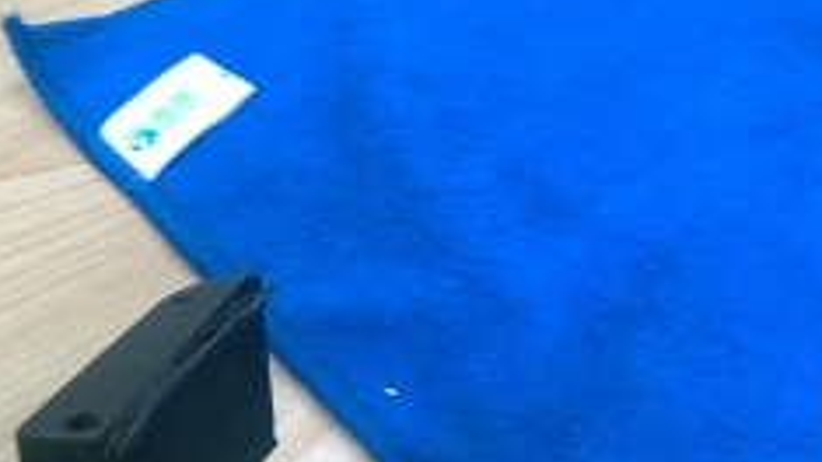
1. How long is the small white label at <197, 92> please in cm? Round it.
It's 3 cm long.
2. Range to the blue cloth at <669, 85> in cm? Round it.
20 cm from the camera.
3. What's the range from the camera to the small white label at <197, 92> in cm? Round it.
The depth is 19 cm.
